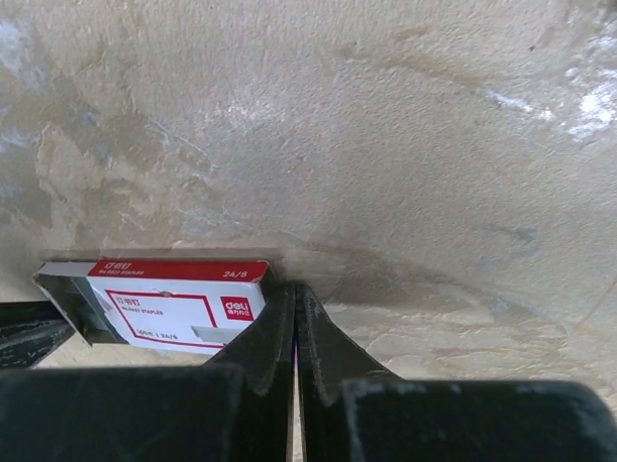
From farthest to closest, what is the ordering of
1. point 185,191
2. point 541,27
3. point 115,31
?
1. point 185,191
2. point 115,31
3. point 541,27

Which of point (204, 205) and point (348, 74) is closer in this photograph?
point (348, 74)

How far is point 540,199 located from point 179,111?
9.7 cm

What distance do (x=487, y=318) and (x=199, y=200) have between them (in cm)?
9.8

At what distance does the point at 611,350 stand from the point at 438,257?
6.3 centimetres

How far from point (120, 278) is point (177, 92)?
0.230 ft

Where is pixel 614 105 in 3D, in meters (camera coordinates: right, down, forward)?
(0.065, -0.027, 0.095)

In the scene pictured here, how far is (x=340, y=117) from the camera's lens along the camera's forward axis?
0.110 meters

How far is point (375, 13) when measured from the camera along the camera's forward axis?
0.094 meters

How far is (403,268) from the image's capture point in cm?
13.4

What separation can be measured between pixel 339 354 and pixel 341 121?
5.7 cm

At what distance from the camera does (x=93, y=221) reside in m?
0.153

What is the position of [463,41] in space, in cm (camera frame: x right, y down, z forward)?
(3.3, -4.0, 9.4)

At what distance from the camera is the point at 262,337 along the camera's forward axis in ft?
0.311

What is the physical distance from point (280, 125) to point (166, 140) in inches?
1.39

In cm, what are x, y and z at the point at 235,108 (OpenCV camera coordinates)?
(-1.9, -3.2, 11.5)

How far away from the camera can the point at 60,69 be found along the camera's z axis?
0.119m

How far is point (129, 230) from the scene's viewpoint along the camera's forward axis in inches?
5.96

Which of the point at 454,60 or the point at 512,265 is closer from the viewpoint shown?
the point at 454,60

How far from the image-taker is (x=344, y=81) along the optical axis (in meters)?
0.104

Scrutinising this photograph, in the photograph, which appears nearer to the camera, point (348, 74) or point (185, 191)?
point (348, 74)

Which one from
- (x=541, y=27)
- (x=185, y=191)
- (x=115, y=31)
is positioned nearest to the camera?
(x=541, y=27)

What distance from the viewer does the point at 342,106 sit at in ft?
0.355
